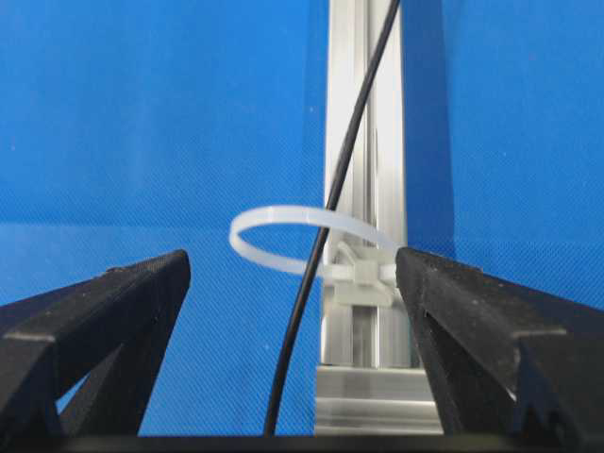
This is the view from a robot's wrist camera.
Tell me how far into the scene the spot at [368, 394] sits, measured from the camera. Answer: About 19.6 cm.
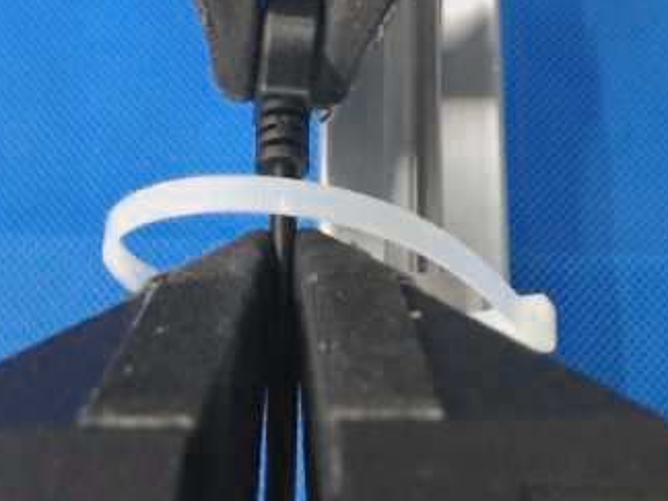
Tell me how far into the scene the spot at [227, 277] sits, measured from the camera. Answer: About 13.2 cm.
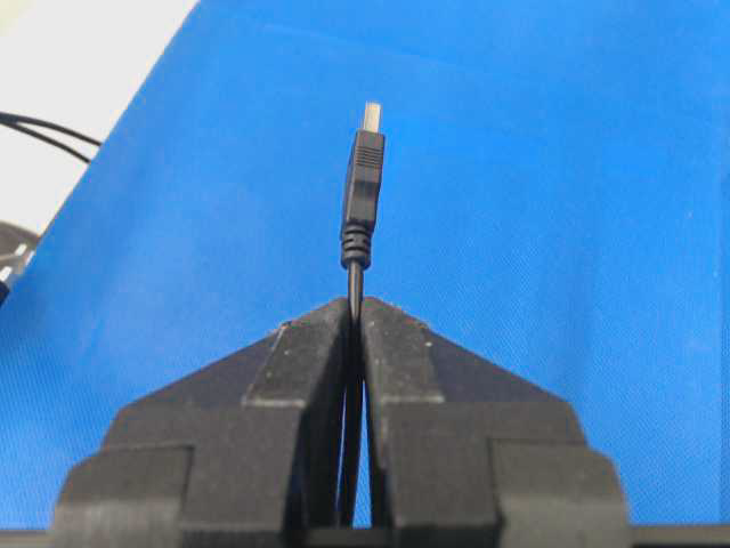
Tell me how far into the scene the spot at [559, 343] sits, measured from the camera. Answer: About 25.8 cm.
